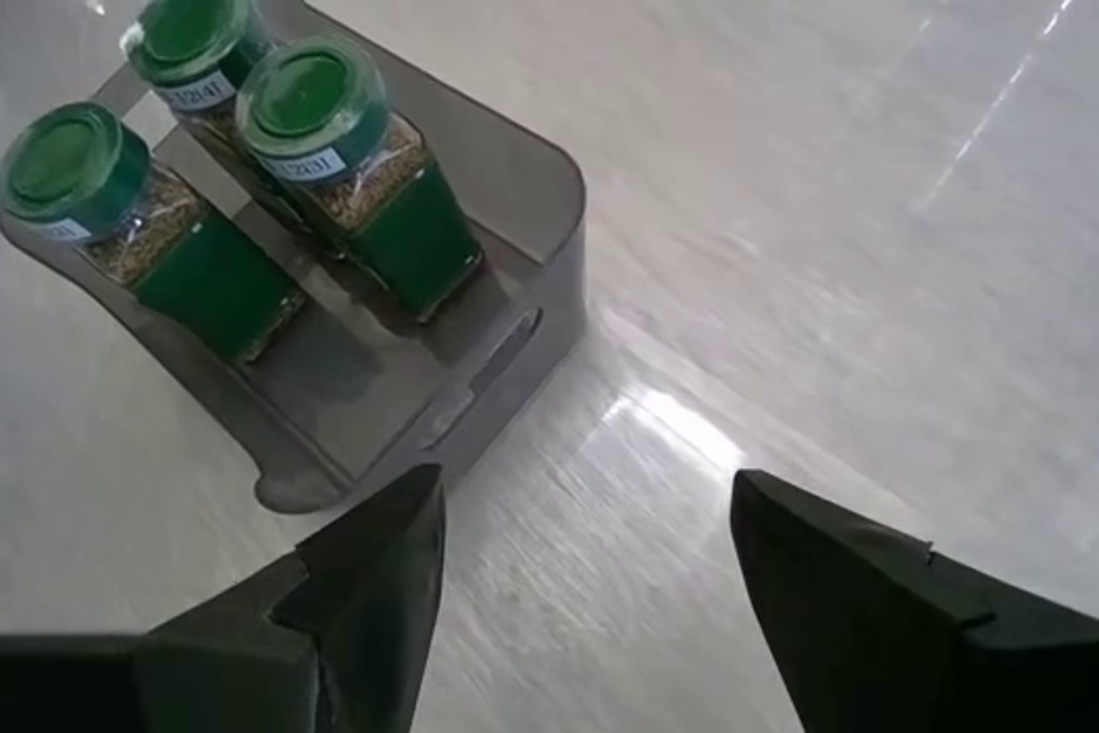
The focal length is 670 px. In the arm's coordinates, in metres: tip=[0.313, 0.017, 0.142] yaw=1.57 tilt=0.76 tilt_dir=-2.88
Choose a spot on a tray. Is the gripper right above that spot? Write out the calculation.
Tray: pixel (375, 394)
Spot straight below the gripper: (647, 573)
Error right in the image ≈ -0.111 m
Error up in the image ≈ 0.076 m
Image right, in the arm's axes = (cos(yaw), sin(yaw)) = (cos(1.57), sin(1.57)) = (0.001, 1.000)
Image up, in the arm's axes = (-sin(yaw), cos(yaw)) = (-1.000, 0.001)
Move = error right · image right + error up · image up = -0.111 · (0.001, 1.000) + 0.076 · (-1.000, 0.001) = (-0.076, -0.111) m
New position = tip + move = (0.313, 0.017) + (-0.076, -0.111) = (0.237, -0.094) m
Length of the move = √((-0.076)² + (-0.111)²) = 0.135 m
Lined up (within 0.02 m)? 0.135 ≥ 0.02, so no
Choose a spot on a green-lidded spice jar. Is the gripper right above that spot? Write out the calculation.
Green-lidded spice jar: pixel (88, 188)
Spot straight below the gripper: (647, 573)
Error right in the image ≈ -0.156 m
Error up in the image ≈ 0.106 m
Image right, in the arm's axes = (cos(yaw), sin(yaw)) = (cos(1.57), sin(1.57)) = (0.001, 1.000)
Image up, in the arm's axes = (-sin(yaw), cos(yaw)) = (-1.000, 0.001)
Move = error right · image right + error up · image up = -0.156 · (0.001, 1.000) + 0.106 · (-1.000, 0.001) = (-0.106, -0.156) m
New position = tip + move = (0.313, 0.017) + (-0.106, -0.156) = (0.207, -0.139) m
Length of the move = √((-0.106)² + (-0.156)²) = 0.189 m
Lined up (within 0.02 m)? 0.189 ≥ 0.02, so no
